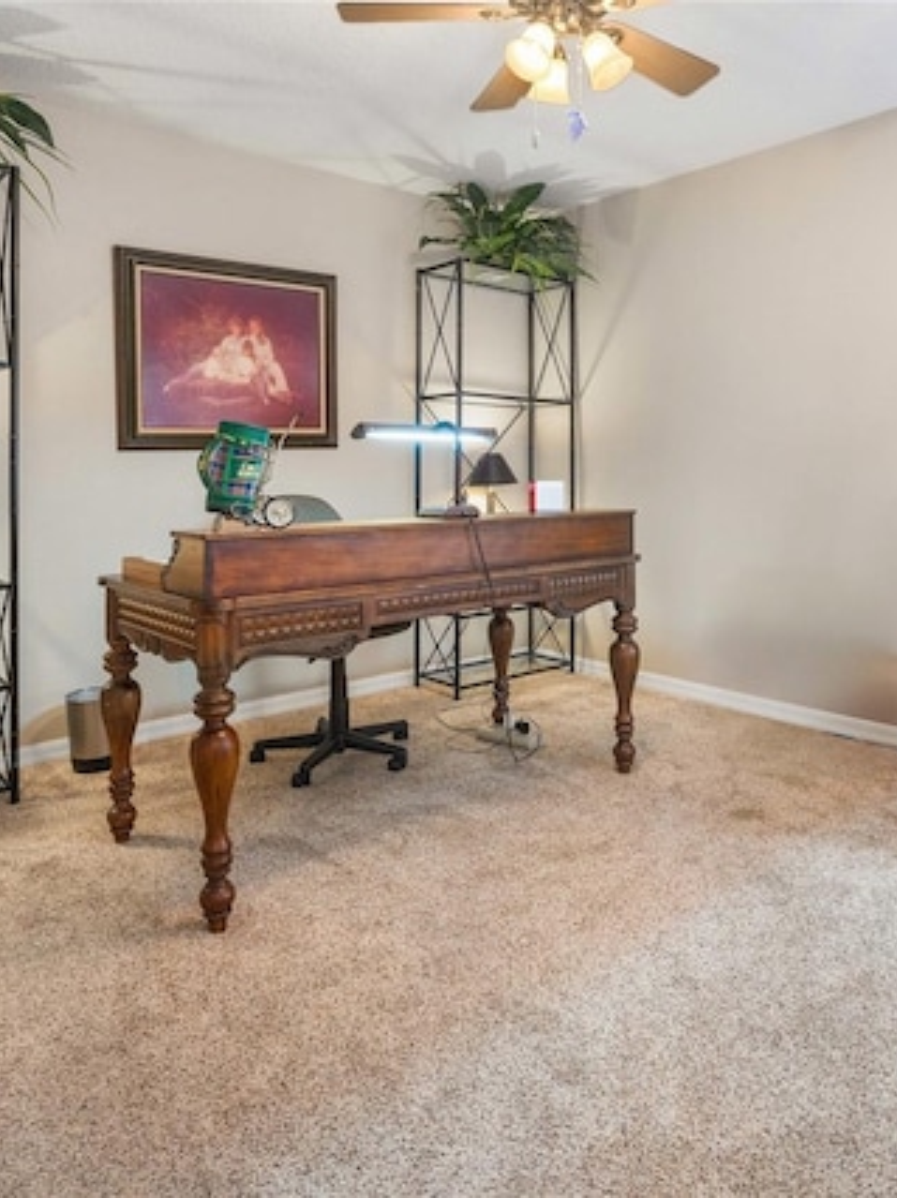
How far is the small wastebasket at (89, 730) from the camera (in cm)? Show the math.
Edges: (83, 688), (91, 773)
True size: about 31.1 cm
Size in pixels = sqrt((91 - 83)^2 + (773 - 688)^2) = 85 px
Focal length: about 940 px
Distance from the camera = focal length * true size / size in pixels = 940 * 31.1 / 85 = 343.9 cm
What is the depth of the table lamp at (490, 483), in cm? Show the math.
Edges: (475, 463), (504, 507)
True size: about 20.4 cm
Size in pixels = sqrt((504 - 475)^2 + (507 - 463)^2) = 53 px
Distance from the camera = focal length * true size / size in pixels = 940 * 20.4 / 53 = 361.8 cm
